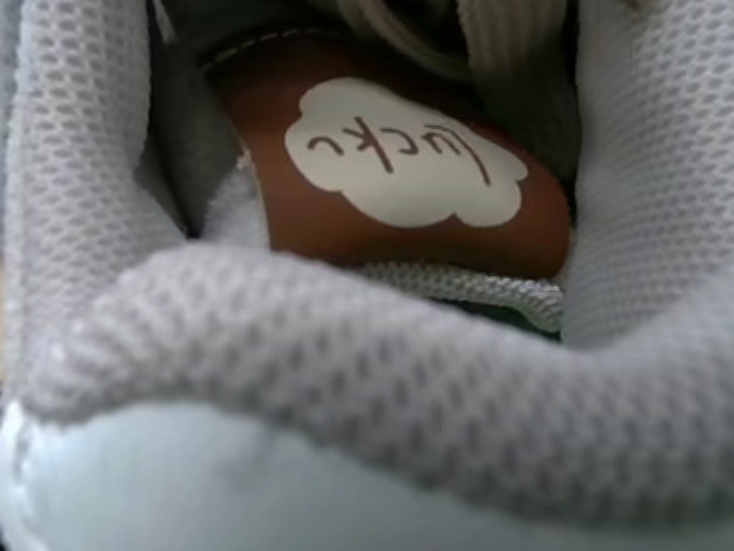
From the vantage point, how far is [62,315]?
0.195 feet

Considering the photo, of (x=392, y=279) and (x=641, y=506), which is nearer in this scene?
(x=641, y=506)

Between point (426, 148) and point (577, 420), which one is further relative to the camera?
point (426, 148)

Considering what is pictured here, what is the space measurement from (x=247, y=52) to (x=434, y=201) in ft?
0.08

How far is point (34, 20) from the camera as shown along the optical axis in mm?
56

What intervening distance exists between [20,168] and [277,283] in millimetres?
22

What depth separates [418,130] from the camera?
0.08 meters

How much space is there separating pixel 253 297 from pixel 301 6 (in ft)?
0.14

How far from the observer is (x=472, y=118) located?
0.08 meters

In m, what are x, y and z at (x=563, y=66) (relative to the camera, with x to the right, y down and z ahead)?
(0.020, -0.022, 0.081)

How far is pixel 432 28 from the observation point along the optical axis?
0.08 metres

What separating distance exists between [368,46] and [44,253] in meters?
0.04

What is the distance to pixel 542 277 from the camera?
0.08 m

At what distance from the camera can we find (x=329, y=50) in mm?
82

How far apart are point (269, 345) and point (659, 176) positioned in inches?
1.47

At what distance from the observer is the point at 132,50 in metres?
0.06

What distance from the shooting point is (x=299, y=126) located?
7.7 centimetres

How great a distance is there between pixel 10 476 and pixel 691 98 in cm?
6.2

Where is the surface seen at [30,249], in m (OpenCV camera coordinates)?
(-0.027, -0.002, 0.060)

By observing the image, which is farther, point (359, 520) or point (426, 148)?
point (426, 148)

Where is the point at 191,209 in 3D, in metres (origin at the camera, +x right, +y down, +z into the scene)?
(-0.017, -0.006, 0.074)
